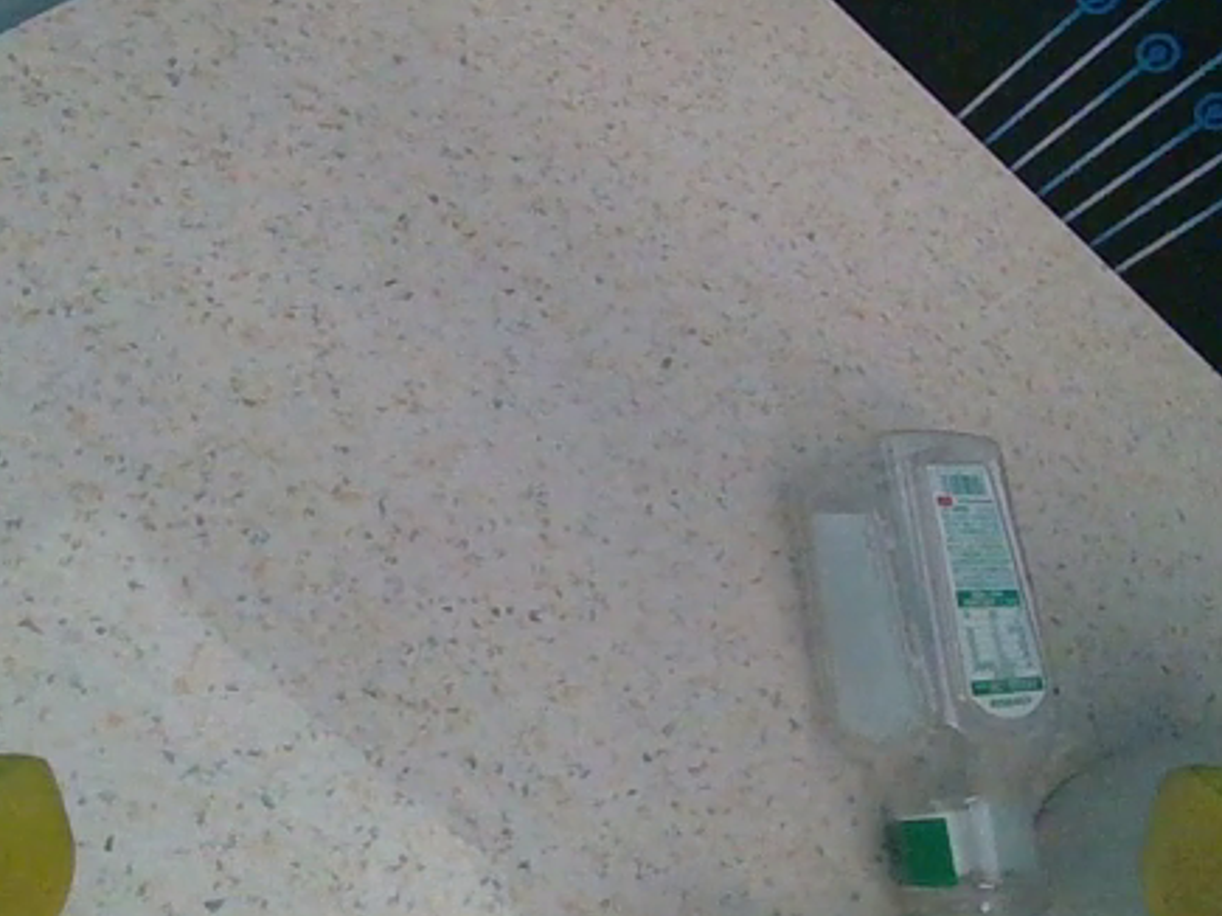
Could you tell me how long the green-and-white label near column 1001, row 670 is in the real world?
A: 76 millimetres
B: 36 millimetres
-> A: 76 millimetres
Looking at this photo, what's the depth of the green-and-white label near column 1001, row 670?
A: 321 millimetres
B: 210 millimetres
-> A: 321 millimetres
